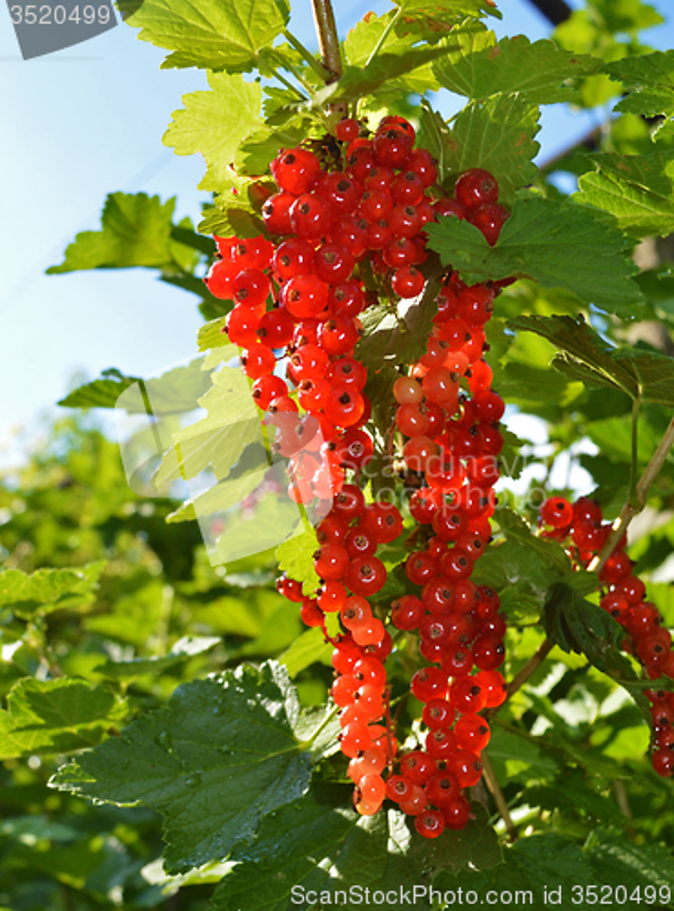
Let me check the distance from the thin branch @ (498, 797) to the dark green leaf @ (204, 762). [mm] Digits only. 79
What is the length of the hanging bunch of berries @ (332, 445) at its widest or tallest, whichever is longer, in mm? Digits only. 156
